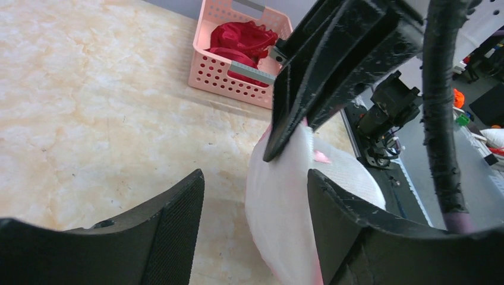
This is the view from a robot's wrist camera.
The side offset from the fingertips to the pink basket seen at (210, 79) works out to 81 millimeters to the left.
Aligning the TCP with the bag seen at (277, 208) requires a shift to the right.
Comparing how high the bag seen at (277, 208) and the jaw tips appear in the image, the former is lower.
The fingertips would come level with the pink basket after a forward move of 294 millimeters.
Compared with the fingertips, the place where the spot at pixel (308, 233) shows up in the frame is lower.
